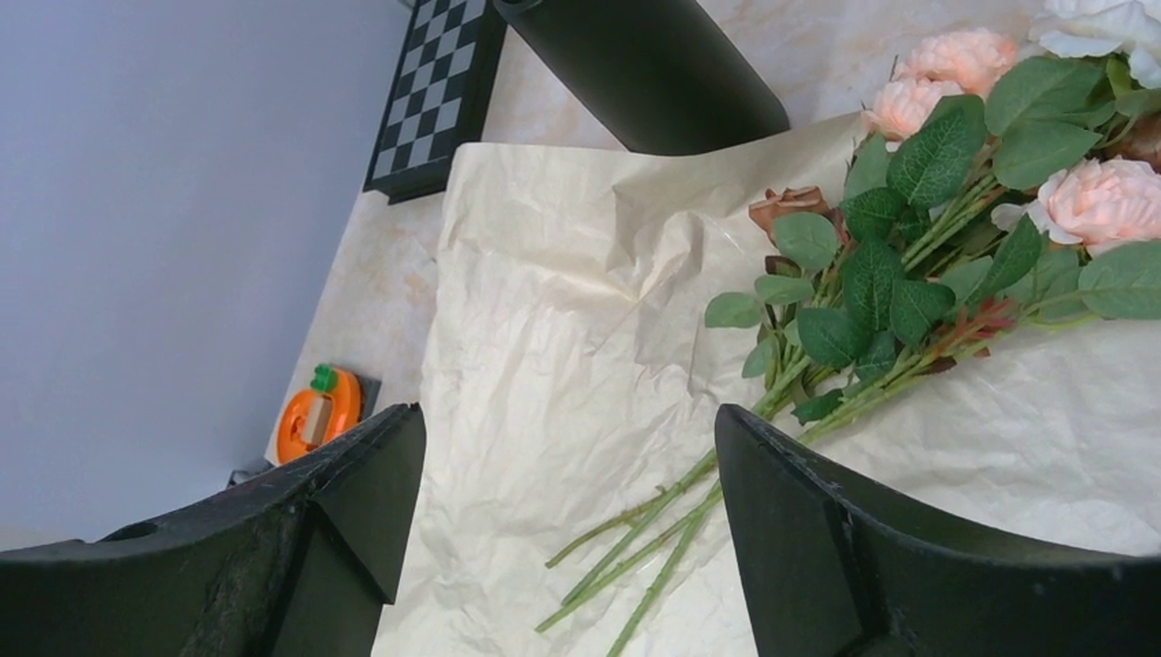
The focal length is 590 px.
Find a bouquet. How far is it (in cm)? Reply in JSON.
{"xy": [989, 170], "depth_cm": 29.2}
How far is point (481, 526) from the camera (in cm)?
49.3
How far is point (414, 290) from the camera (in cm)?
66.0
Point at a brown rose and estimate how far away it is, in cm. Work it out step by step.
Location: (800, 199)
Edge pixels: (756, 222), (819, 188)
Apparent size = √((819 - 756)² + (222 - 188)²) = 72 px
Actual size ≈ 4.2 cm
Depth = focal length · actual size / apparent size = 590 · 4.2 / 72 = 34.4 cm
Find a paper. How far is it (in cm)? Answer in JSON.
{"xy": [598, 240], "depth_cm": 43.3}
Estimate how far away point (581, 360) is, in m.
0.453
